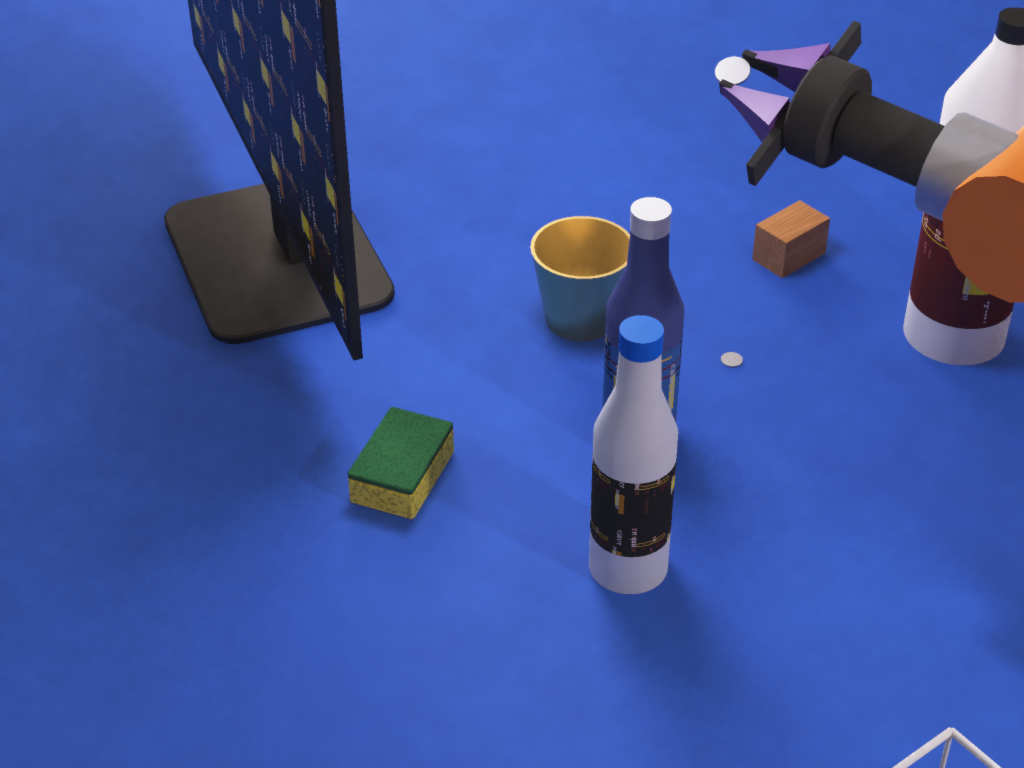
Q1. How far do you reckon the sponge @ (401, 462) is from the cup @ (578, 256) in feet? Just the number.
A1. 1

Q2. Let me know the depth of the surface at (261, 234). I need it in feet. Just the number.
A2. 5

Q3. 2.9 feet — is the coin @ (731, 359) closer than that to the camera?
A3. no

